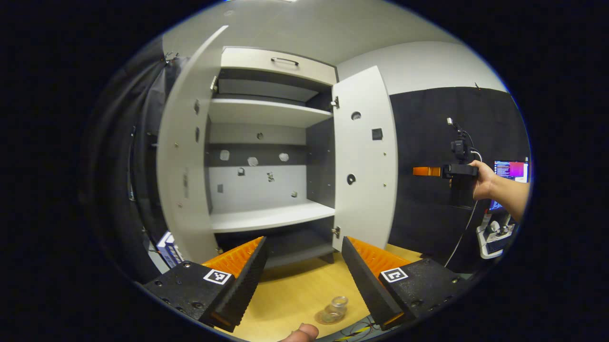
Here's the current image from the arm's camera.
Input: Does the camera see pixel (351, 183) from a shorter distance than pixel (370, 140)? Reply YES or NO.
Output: NO
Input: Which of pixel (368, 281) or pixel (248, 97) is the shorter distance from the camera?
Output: pixel (368, 281)
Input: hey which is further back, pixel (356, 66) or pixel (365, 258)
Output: pixel (356, 66)
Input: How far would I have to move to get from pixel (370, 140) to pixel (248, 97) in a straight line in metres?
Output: 0.599
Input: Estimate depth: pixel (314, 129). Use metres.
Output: 0.706
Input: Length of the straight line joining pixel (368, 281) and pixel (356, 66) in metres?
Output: 2.564
